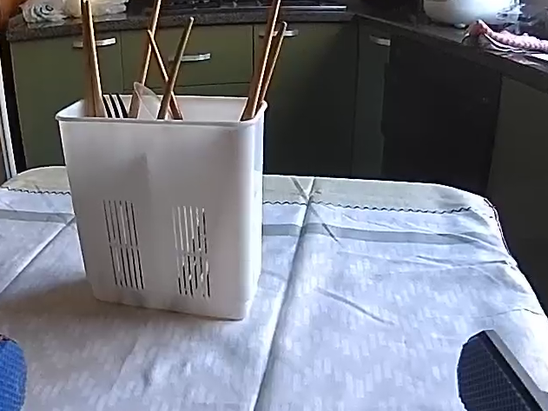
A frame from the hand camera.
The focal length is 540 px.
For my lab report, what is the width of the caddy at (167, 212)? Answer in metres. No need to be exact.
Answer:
Best guess: 0.14 metres.
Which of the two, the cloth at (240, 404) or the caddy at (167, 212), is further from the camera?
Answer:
I think the caddy.
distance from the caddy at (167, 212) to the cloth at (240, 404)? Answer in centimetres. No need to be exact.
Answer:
Close to 14 centimetres.
